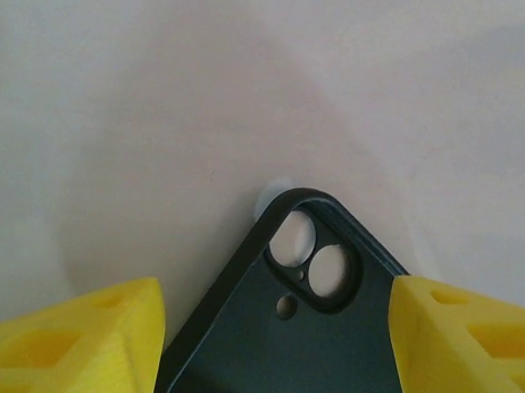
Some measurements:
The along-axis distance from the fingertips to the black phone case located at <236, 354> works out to 0.01m.
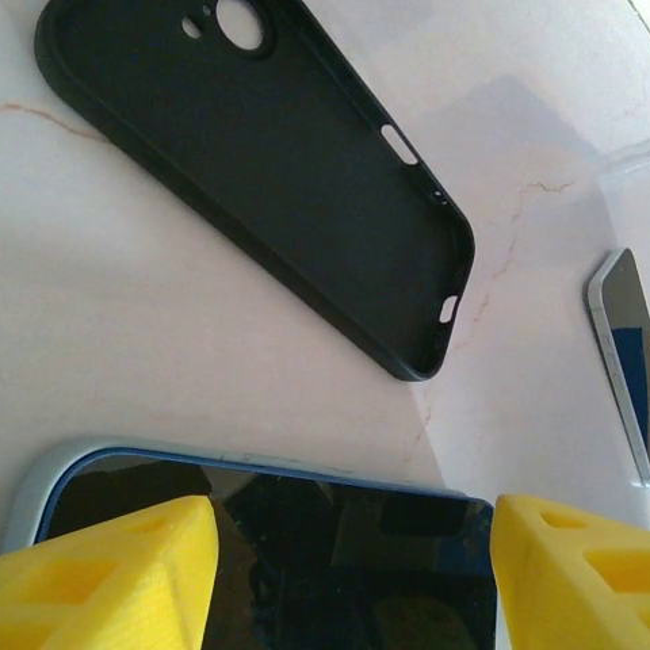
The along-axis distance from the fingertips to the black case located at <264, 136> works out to 0.09m.
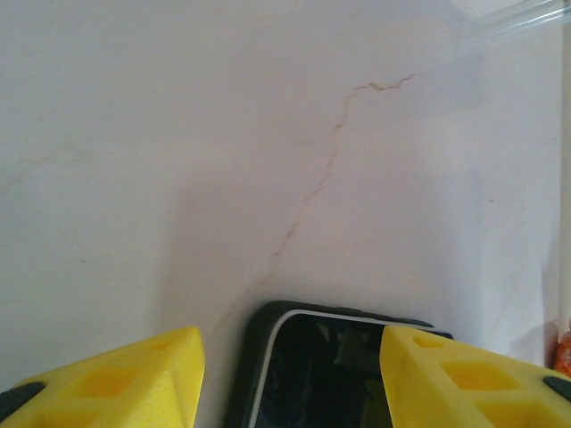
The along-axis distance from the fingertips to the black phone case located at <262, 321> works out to 0.03m.
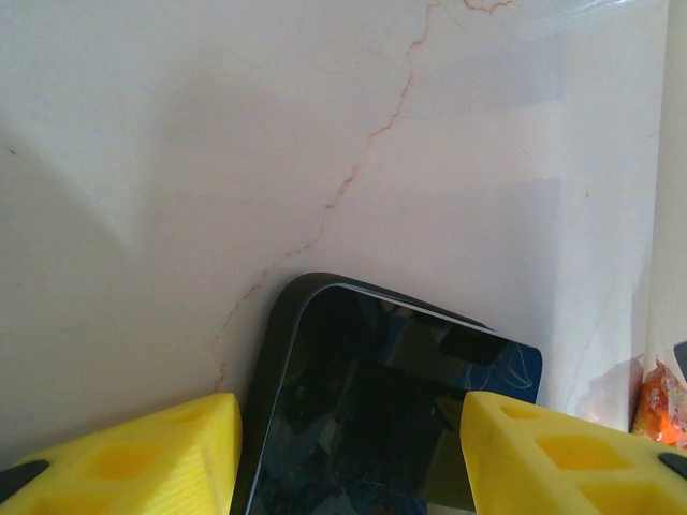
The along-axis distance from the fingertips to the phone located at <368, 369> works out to 0.02m.
